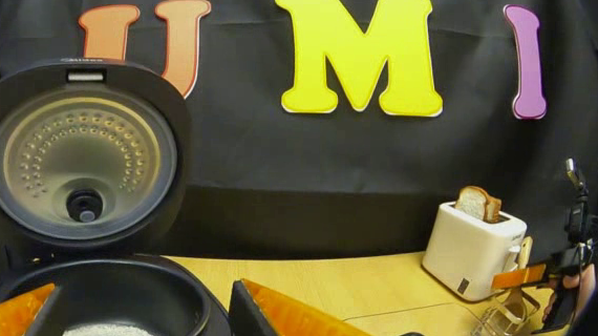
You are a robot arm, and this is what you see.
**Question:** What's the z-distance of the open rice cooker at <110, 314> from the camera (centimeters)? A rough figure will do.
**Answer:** 32 cm.

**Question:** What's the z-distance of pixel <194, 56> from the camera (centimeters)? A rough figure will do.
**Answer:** 64 cm.

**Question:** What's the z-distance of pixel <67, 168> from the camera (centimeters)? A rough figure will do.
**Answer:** 27 cm.

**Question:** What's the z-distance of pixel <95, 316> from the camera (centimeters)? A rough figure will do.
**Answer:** 31 cm.

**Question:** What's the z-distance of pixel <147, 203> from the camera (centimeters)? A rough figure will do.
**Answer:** 34 cm.

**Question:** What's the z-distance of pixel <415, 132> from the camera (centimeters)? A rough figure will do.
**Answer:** 68 cm.

